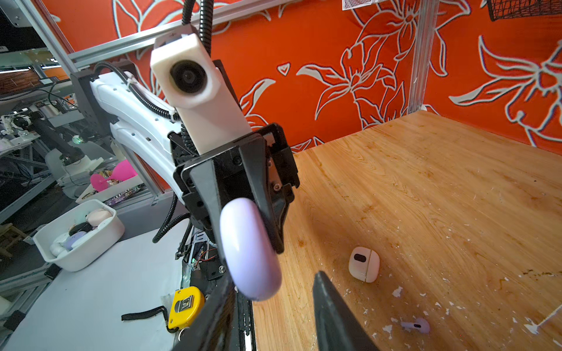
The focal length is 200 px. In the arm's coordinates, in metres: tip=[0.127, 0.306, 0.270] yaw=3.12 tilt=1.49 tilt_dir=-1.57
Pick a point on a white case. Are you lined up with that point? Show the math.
White case: pixel (363, 264)
Spot straight below the gripper: (272, 282)
Offset right in the picture ≈ 0.097 m
Offset up in the picture ≈ 0.145 m
Picture right, in the arm's axes = (cos(yaw), sin(yaw)) = (cos(3.12), sin(3.12)) = (-1.000, 0.022)
Picture up, in the arm's axes = (-sin(yaw), cos(yaw)) = (-0.022, -1.000)
Move = offset right × picture right + offset up × picture up = 0.097 × (-1.000, 0.022) + 0.145 × (-0.022, -1.000) = (-0.100, -0.143) m
Target = tip + move = (0.127, 0.306) + (-0.100, -0.143) = (0.027, 0.163) m
Length of the move = √((-0.100)² + (-0.143)²) = 0.174 m
Lined up (within 0.02 m)? 0.174 ≥ 0.02, so no
